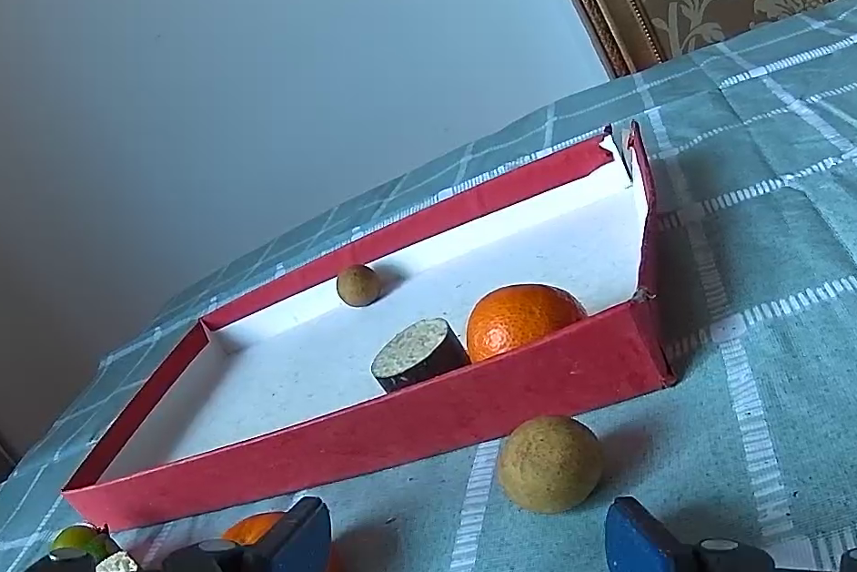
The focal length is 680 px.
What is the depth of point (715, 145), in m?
0.368
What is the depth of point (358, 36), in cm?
84.8
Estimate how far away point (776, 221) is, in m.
0.264
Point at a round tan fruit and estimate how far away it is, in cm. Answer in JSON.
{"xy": [549, 463], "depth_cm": 18.2}
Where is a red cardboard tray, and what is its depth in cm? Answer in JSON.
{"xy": [271, 401], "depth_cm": 36.0}
